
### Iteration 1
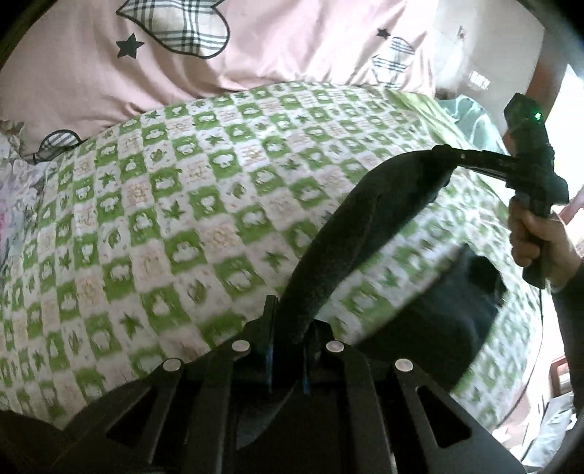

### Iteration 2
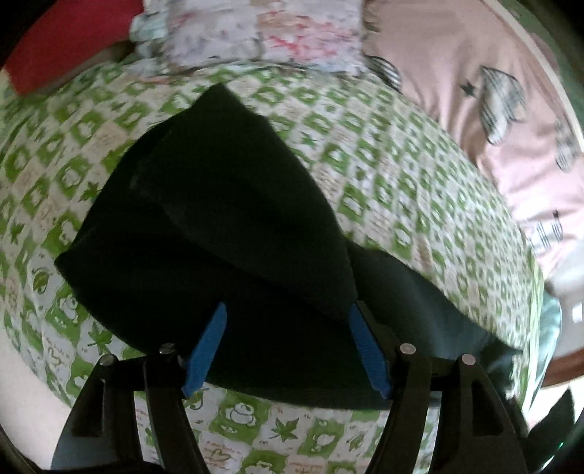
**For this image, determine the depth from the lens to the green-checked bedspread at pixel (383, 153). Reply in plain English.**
About 0.291 metres from the camera.

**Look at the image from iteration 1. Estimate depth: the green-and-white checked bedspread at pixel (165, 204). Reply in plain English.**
Around 0.227 metres.

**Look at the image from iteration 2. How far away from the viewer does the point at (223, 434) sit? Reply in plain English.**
Its depth is about 0.123 metres.

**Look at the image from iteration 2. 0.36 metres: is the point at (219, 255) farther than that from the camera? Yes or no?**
No.

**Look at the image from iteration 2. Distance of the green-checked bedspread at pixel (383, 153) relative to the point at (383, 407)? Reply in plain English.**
roughly 0.326 metres

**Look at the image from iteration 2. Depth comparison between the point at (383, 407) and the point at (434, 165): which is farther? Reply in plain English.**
The farther one is the point at (434, 165).

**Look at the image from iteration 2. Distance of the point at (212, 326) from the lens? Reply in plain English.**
Maybe 0.095 metres.

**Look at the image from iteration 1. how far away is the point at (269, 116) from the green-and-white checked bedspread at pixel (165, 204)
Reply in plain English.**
~0.229 metres

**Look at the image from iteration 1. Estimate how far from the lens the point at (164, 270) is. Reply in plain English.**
Depth: 0.195 metres.

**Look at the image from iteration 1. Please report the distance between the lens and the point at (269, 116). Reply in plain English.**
Maybe 0.332 metres.

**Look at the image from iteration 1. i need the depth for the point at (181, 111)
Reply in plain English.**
Looks like 0.286 metres.

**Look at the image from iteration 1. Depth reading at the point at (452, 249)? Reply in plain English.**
Around 0.247 metres.

